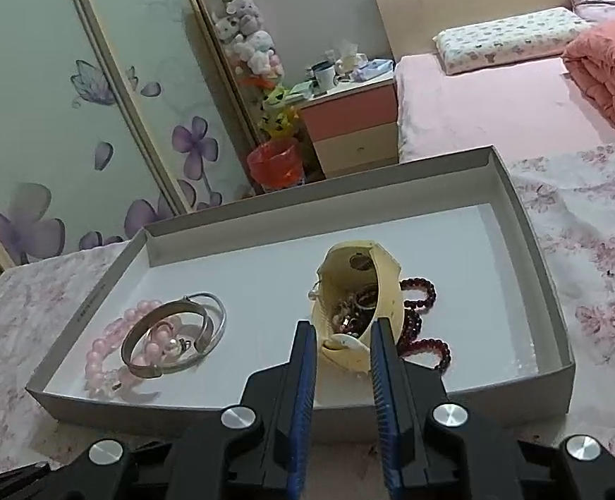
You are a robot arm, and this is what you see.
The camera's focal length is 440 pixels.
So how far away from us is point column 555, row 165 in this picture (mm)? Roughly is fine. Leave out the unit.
299
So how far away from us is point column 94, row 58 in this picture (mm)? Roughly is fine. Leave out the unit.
1324
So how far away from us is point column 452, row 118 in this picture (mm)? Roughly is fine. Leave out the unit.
1190
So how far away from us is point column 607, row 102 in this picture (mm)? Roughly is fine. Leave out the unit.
896
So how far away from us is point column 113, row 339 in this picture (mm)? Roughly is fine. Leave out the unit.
310
